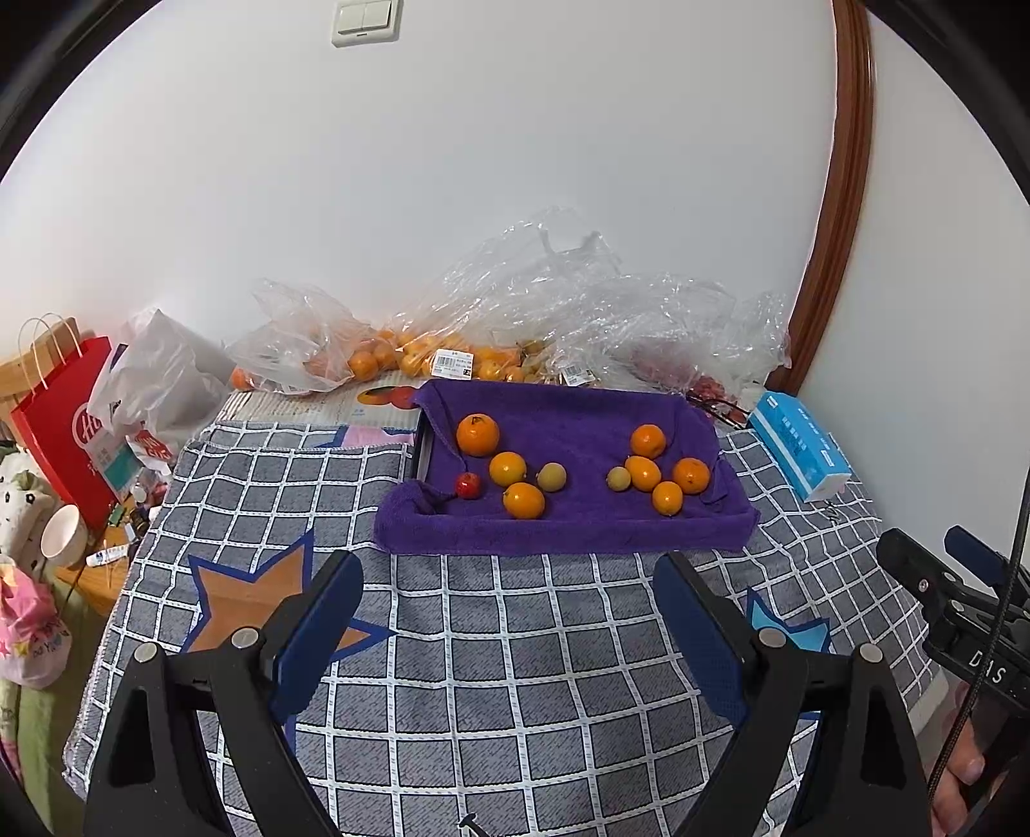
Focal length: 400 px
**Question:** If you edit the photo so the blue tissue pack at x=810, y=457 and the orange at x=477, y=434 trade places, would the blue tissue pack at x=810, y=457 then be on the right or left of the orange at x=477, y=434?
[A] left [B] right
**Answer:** A

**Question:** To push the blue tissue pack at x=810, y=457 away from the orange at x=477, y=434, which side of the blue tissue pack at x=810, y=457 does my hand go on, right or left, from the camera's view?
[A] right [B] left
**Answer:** B

